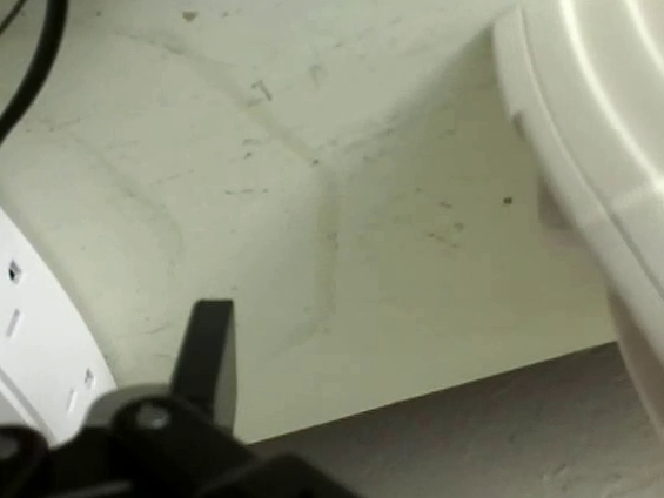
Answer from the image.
how far apart the white nightstand at pixel 361,27 and the point at 293,329
Answer: Approximately 4.0 in.
Please estimate how far the point at 548,276 lies from the point at 268,428.
Answer: Approximately 4.3 in.
I'd like to know the distance between the point at 81,196 and the point at 406,133.
Answer: Approximately 3.4 in.
Judging by depth only, is the point at 293,329 nearer to the viewer than the white nightstand at pixel 361,27? Yes or no?
Answer: No.
Order the point at 548,276 and the point at 635,189 by distance to the camera: which is closest?
Answer: The point at 635,189.
